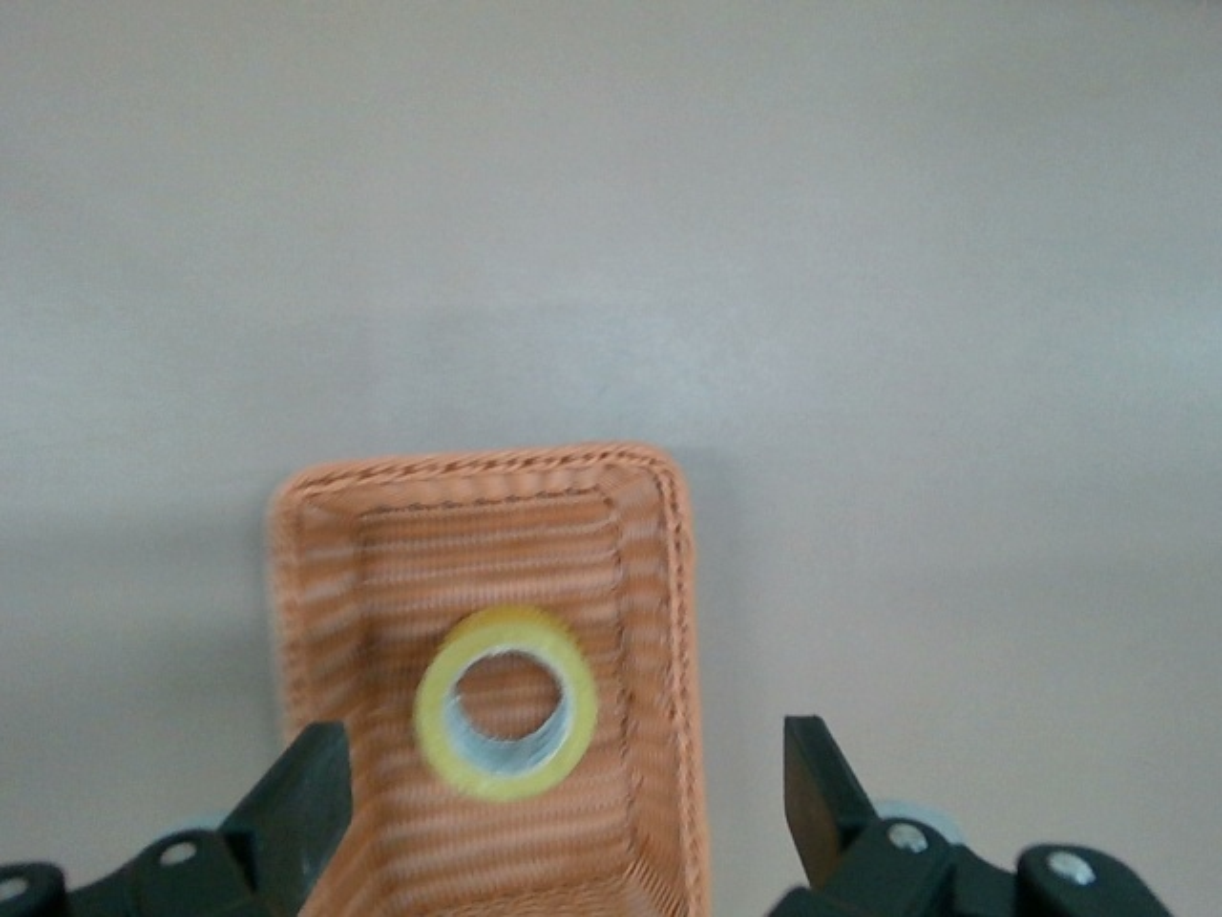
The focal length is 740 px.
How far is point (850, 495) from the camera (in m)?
0.523
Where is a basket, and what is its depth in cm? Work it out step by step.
Pixel: (392, 549)
Edges: (282, 698), (696, 677)
Size in the image = √((696 − 282)² + (698 − 677)²) = 415 px
True size ≈ 24.3 cm
Distance from the camera = focal length × true size ÷ size in the image = 740 × 24.3 ÷ 415 = 43.3 cm
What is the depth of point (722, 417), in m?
0.509
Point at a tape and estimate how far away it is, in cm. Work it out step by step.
Pixel: (482, 765)
Edges: (505, 606), (505, 799)
Size in the image = 799 − 606 = 193 px
True size ≈ 12.0 cm
Distance from the camera = focal length × true size ÷ size in the image = 740 × 12.0 ÷ 193 = 46.0 cm
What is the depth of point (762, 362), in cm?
51.1
